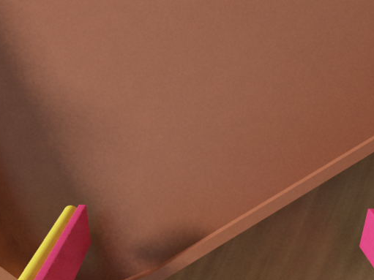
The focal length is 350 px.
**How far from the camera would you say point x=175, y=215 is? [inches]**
4.6 in

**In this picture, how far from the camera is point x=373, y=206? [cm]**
12.1 cm

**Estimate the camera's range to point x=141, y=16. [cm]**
13.6 cm

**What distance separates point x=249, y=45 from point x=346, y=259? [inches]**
3.3 in

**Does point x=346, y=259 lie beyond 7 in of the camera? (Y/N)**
N

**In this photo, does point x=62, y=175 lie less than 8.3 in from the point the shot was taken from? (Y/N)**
Y

